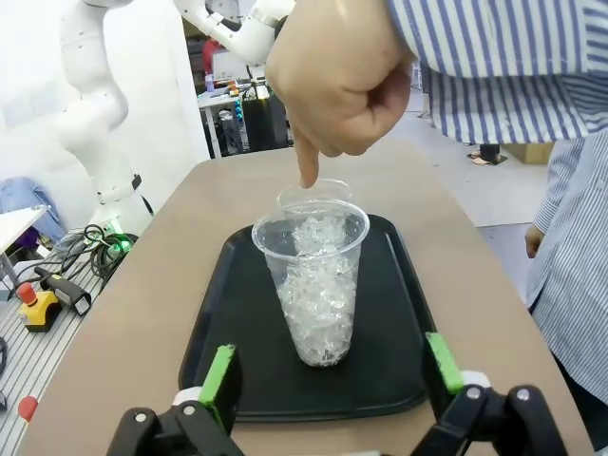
the taller cup at (x=313, y=275) camera depth = 248 millimetres
the spot at pixel (x=257, y=264) camera depth = 475 millimetres
the spot at pixel (x=289, y=428) camera depth = 263 millimetres
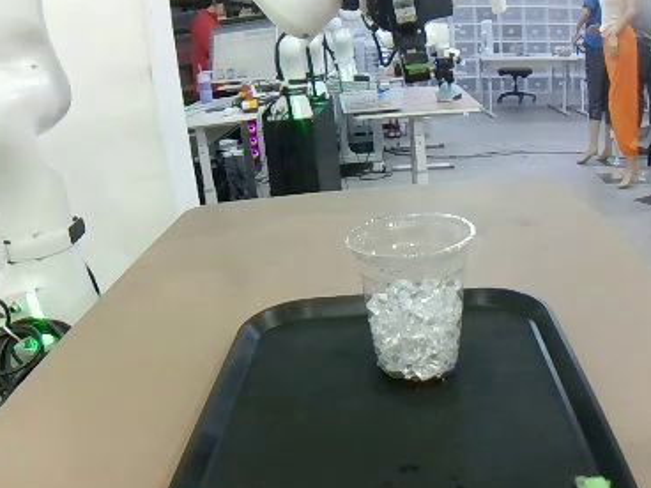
the iced cup at (x=409, y=292) camera depth = 407 millimetres
the black tray at (x=262, y=442) camera depth = 394 millimetres
the table at (x=105, y=442) camera depth = 415 millimetres
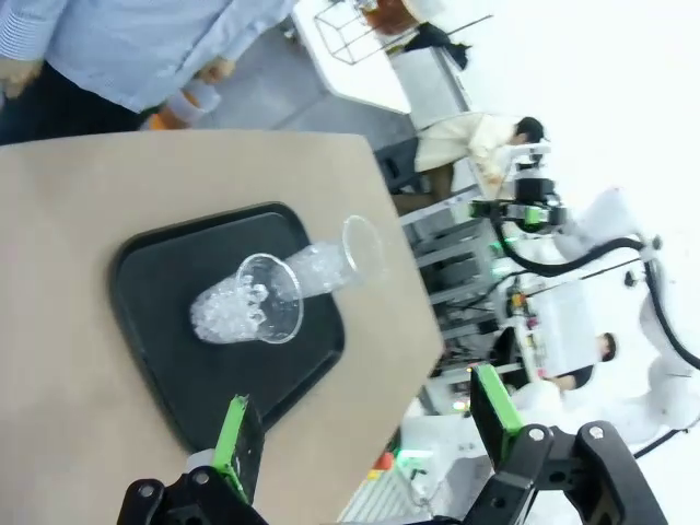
the spot at pixel (x=138, y=368) camera depth = 350 millimetres
the spot at pixel (x=601, y=89) camera depth = 2872 millimetres
the spot at pixel (x=354, y=361) camera depth = 670 millimetres
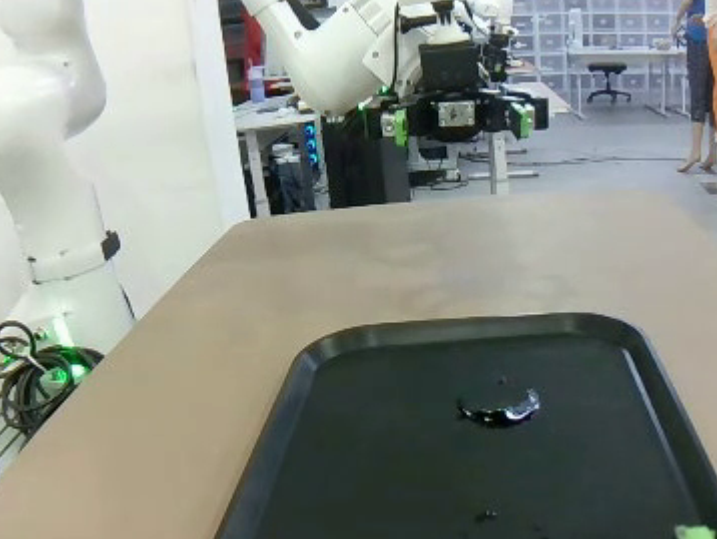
the black tray at (x=281, y=485) camera depth = 403 millimetres
the spot at pixel (x=609, y=391) camera depth = 438 millimetres
the spot at pixel (x=143, y=11) camera depth = 1816 millimetres
